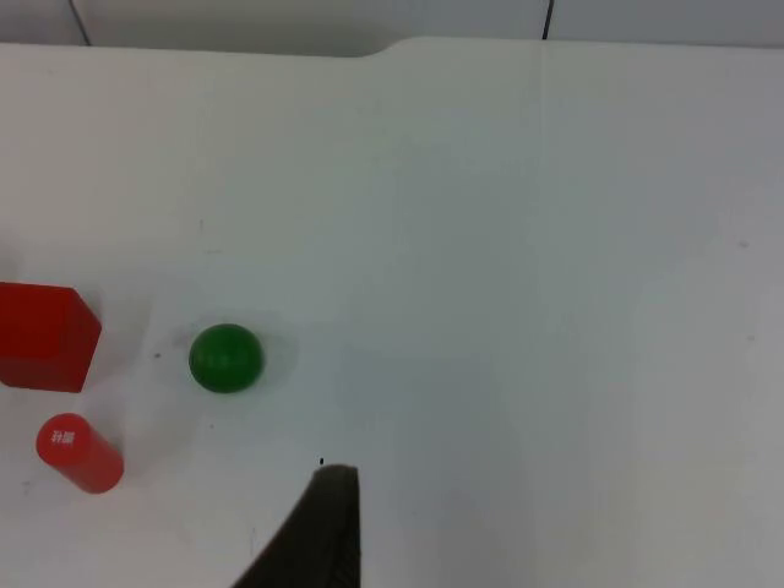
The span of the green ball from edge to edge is 4.4 centimeters.
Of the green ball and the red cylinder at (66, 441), the green ball is less tall.
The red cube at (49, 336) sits 43.8 centimeters from the camera.
